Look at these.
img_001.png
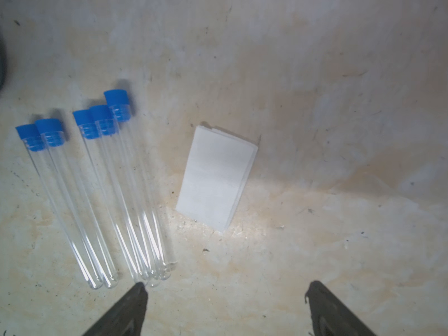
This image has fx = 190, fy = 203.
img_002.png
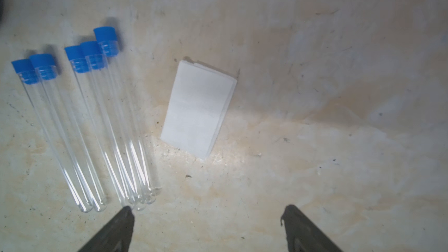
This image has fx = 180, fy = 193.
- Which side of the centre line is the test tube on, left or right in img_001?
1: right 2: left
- 2
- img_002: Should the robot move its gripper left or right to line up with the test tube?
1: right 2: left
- 2
